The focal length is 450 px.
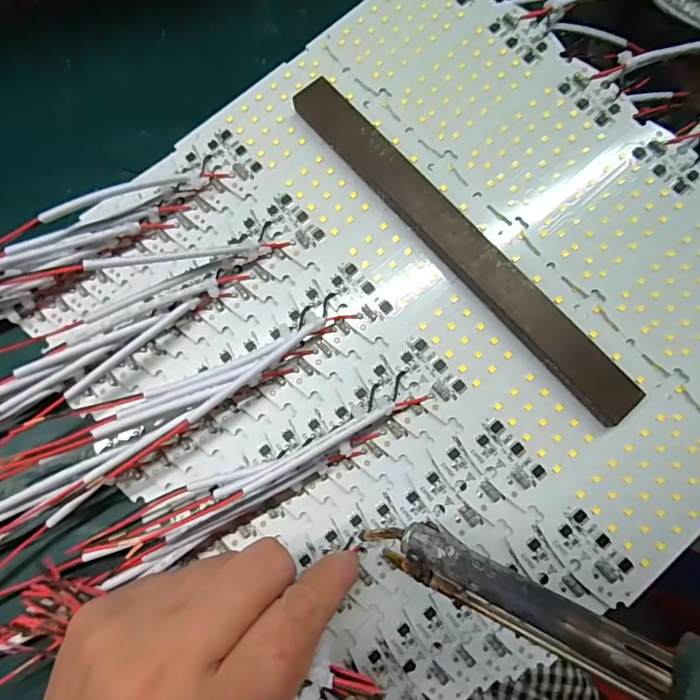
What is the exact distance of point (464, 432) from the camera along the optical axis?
7.95 inches

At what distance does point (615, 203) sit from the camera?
21.5cm

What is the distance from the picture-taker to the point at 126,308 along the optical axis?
0.209m

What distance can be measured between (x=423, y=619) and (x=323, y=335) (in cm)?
13.5

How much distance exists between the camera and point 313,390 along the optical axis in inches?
8.45

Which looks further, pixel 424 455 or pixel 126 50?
pixel 126 50

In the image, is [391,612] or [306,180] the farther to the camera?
[306,180]

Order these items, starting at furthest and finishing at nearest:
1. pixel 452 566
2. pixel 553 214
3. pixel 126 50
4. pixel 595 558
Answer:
1. pixel 126 50
2. pixel 553 214
3. pixel 595 558
4. pixel 452 566

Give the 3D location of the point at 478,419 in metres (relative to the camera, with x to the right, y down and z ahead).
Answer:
(0.058, 0.031, 0.202)

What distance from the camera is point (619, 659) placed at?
12.9 centimetres

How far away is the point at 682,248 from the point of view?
210mm

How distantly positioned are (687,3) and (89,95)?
0.402 m

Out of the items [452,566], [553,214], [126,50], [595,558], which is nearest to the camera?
[452,566]

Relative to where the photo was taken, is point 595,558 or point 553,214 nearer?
point 595,558

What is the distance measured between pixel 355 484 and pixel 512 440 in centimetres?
7.4

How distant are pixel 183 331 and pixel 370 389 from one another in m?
0.099

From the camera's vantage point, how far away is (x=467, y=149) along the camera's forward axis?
0.226 metres

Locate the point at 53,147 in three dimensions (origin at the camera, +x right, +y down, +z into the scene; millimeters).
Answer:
(-183, -125, 276)

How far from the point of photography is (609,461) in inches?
7.72

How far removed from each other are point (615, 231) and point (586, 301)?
0.037 meters

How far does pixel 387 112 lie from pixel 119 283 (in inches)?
6.57

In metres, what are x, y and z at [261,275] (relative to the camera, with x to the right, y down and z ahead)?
(-0.044, -0.037, 0.223)

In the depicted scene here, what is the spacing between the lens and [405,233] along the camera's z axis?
22.0 centimetres
